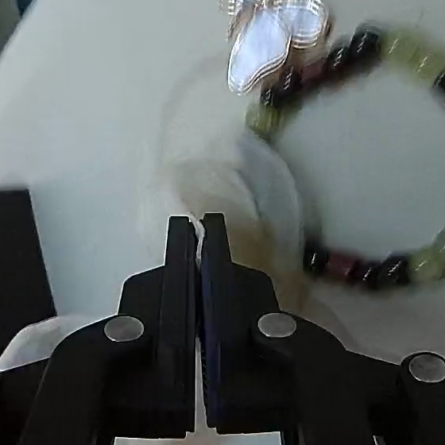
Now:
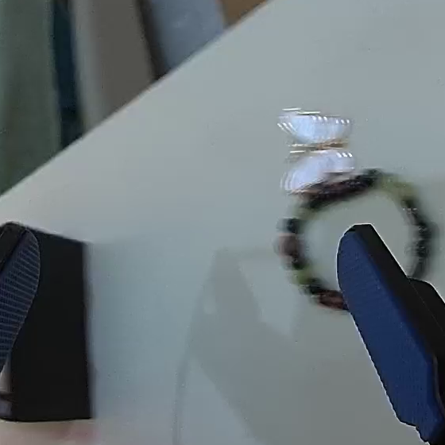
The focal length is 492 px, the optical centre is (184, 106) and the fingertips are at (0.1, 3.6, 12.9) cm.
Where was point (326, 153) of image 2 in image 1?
[278, 9]
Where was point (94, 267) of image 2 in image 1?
[41, 212]
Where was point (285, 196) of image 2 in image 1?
[236, 95]
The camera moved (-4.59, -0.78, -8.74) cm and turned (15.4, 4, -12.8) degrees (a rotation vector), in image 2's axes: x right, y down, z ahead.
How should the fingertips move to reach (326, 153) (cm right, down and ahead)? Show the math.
Same point in image 1: (278, 9)
Lens distortion: small
With the camera's turn undone = (278, 9) rotated by (-15.4, -4, 12.8) degrees = (246, 161)
Disparity in x = 246 - 326 = -80 px
Pixels from centre = 246 - 184 = 62 px
Depth = (focal length * move right - pixels from centre * move ahead) / disparity = (492 * (-4.59) - 62 * (-8.74)) / (-80) = (-2258.28 - (-541.88)) / (-80) = -1716.4 / (-80) = 21.5 cm
Right of the camera ~ 6.4 cm
Down from the camera ~ 2.1 cm
Offset = (right, down, depth) - fingertips = (6.4, 2.1, 21.5) - (0.1, 3.6, 12.9) = (6.3, -1.5, 8.6) cm
If I closed now, would that point be between the fingertips? no
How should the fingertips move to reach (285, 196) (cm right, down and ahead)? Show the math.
Same point in image 1: (236, 95)
Lens distortion: small
With the camera's turn undone = (236, 95) rotated by (-15.4, -4, 12.8) degrees = (189, 237)
Disparity in x = 189 - 285 = -96 px
Pixels from centre = 189 - 184 = 5 px
Depth = (focal length * move right - pixels from centre * move ahead) / disparity = (492 * (-4.59) - 5 * (-8.74)) / (-96) = (-2258.28 - (-43.7)) / (-96) = -2214.58 / (-96) = 23.1 cm
Right of the camera ~ 4.9 cm
Down from the camera ~ 4.3 cm
Offset = (right, down, depth) - fingertips = (4.9, 4.3, 23.1) - (0.1, 3.6, 12.9) = (4.8, 0.7, 10.2) cm
If I closed now, would that point be between the fingertips? no
